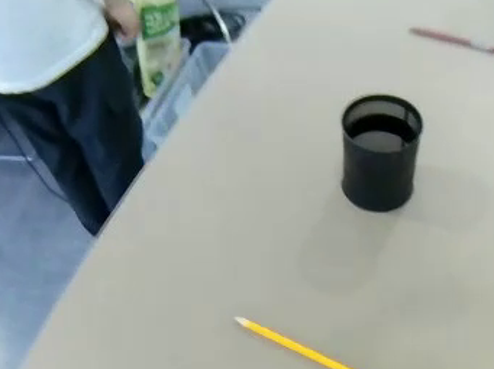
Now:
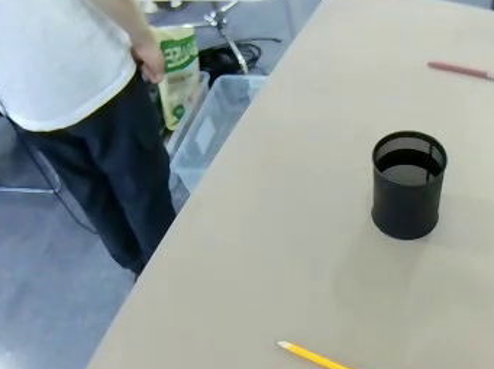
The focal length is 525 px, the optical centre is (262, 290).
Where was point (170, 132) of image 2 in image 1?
[147, 99]
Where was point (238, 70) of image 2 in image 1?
[220, 38]
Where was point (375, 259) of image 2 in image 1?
[344, 233]
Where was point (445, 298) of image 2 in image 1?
[417, 277]
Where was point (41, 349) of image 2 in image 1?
[12, 319]
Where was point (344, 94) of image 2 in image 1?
[319, 59]
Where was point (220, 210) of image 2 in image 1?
[182, 177]
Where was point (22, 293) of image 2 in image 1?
out of view
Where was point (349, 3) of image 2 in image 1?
out of view
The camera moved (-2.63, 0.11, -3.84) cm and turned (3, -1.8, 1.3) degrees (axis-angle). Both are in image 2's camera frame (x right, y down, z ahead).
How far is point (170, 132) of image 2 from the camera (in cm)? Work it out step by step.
Same point in image 1: (147, 99)
Lens distortion: too large to triangulate
Estimated depth ~ 193.7 cm
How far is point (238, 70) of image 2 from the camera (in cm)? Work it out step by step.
Same point in image 1: (220, 38)
Lens distortion: too large to triangulate
Estimated depth ~ 217.5 cm
